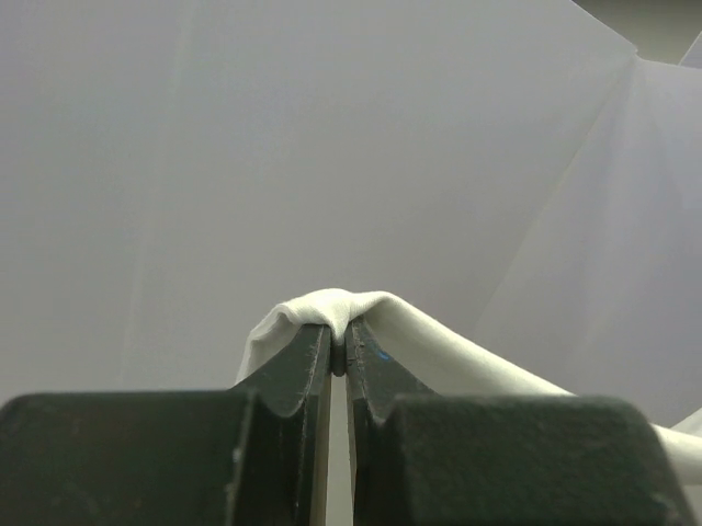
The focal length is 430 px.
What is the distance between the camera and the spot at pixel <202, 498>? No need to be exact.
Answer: approx. 0.03 meters
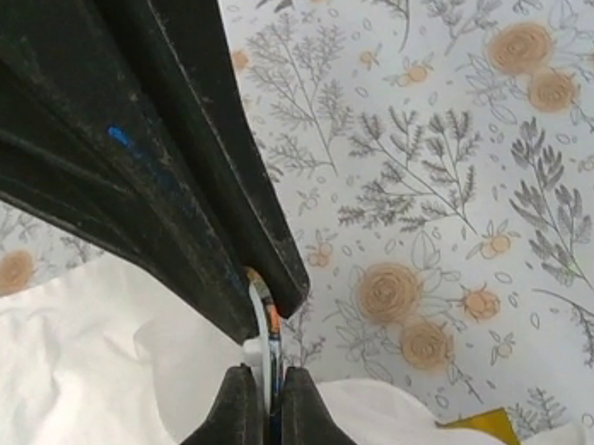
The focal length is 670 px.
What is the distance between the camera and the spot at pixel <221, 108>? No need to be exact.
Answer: approx. 0.12 meters
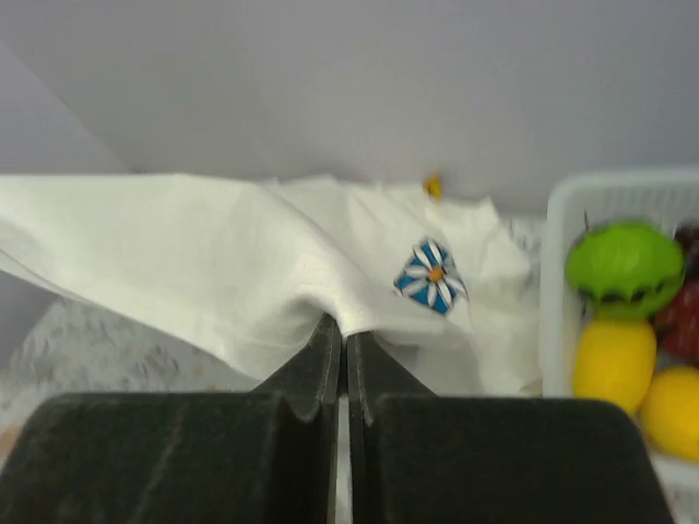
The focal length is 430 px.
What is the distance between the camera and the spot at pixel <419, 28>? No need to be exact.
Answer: approx. 0.42 meters
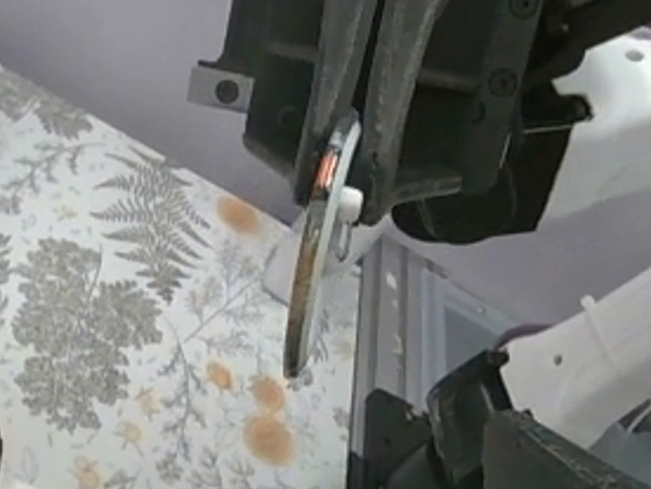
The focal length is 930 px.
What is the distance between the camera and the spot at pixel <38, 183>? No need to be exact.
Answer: approx. 0.66 meters
